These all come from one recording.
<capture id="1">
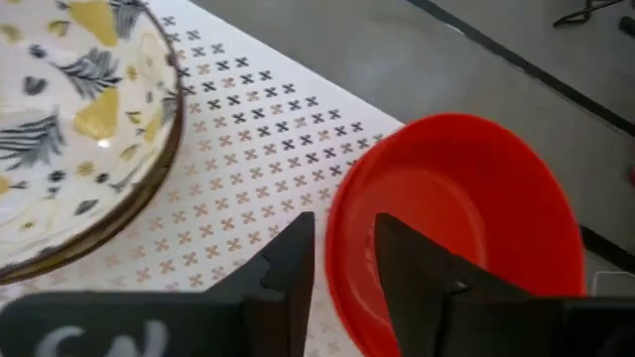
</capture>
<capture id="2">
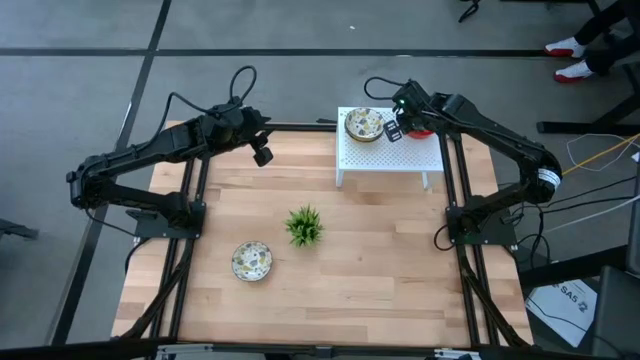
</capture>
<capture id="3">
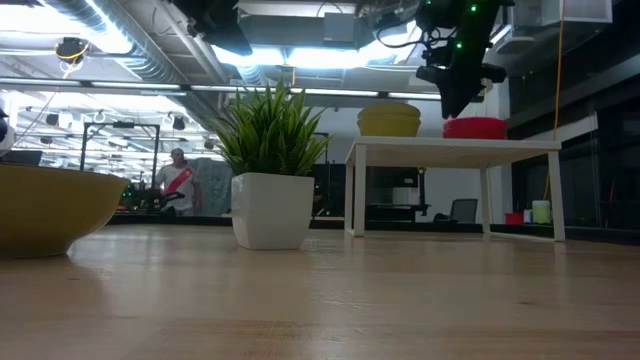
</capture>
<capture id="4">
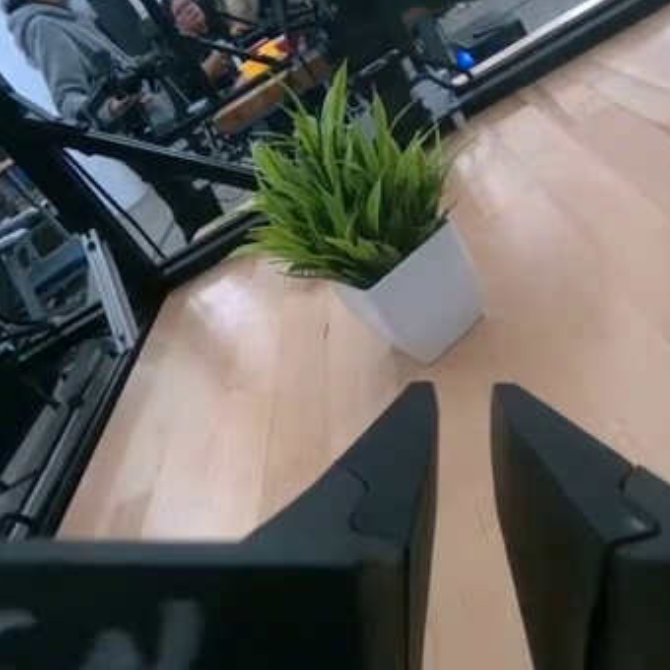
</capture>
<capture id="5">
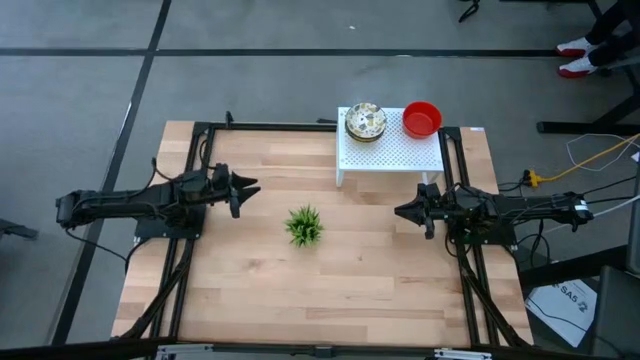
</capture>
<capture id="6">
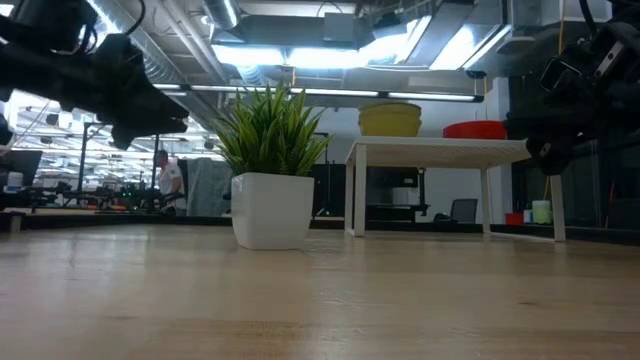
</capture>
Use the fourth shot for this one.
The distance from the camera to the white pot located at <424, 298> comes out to 38.0 cm.
